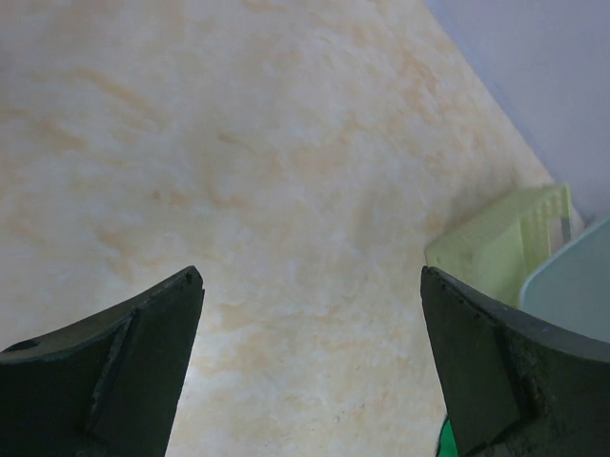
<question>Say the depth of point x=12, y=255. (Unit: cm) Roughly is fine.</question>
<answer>26</answer>
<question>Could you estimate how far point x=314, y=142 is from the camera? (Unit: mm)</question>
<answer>400</answer>
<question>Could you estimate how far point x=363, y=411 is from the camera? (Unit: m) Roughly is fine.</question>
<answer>0.47</answer>
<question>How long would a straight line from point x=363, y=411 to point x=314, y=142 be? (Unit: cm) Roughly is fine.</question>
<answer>34</answer>
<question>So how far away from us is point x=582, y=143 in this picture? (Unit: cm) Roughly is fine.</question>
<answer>64</answer>
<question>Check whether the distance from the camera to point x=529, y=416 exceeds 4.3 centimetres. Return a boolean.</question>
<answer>True</answer>
